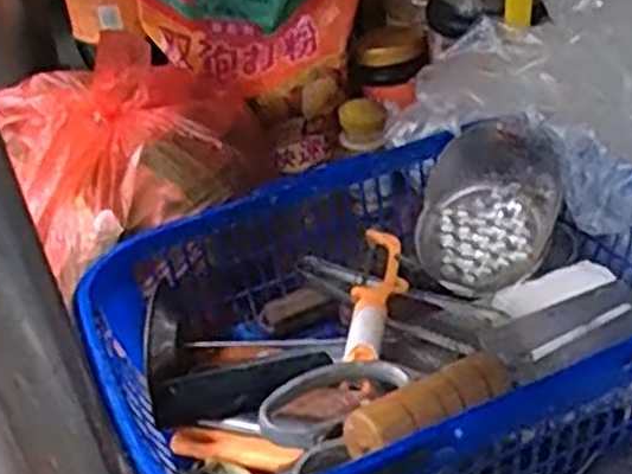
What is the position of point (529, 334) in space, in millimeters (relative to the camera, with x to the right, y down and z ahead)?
(122, 56, 503)

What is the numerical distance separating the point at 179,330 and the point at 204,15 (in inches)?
12.28

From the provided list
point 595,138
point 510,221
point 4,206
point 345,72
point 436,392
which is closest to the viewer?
point 4,206

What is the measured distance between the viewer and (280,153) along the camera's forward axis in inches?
29.73

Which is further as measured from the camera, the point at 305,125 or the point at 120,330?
the point at 305,125

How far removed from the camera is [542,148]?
0.603m

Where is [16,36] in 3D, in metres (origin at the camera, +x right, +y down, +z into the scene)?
(-0.358, -0.240, 1.086)

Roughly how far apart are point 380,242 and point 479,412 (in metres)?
0.209

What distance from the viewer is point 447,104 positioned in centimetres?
61.9

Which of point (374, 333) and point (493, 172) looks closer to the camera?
point (374, 333)

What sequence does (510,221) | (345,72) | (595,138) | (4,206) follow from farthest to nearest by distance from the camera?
(345,72) → (510,221) → (595,138) → (4,206)

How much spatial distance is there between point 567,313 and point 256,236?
21.1 centimetres

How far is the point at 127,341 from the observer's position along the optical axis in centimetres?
59.1

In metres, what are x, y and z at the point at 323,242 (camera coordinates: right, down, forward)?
(0.005, 0.004, 0.633)

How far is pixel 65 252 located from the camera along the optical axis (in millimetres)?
591

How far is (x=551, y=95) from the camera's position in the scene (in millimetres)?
624

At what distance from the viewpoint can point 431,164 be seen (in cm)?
63.7

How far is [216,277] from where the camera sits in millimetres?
607

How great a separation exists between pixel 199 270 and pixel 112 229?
0.063 m

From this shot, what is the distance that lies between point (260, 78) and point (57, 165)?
0.643 feet

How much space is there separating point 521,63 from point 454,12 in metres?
0.082

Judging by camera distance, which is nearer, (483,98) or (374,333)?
(374,333)

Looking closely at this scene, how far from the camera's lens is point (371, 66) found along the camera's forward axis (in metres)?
0.750
